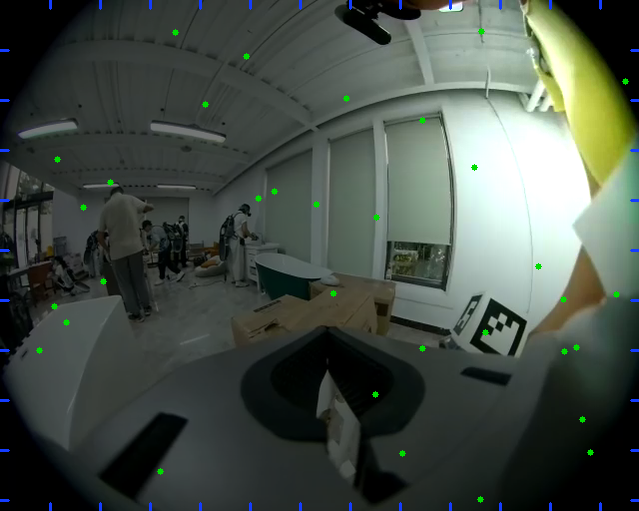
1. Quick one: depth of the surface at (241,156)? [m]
I'd estimate 2.83 m.
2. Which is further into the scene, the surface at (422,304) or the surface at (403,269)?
Probably the surface at (403,269).
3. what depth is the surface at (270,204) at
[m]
Close to 3.10 m.
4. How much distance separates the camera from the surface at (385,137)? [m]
Depth: 1.60 m.
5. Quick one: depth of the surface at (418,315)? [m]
I'd say 1.49 m.
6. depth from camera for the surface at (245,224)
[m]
Looks like 2.66 m.
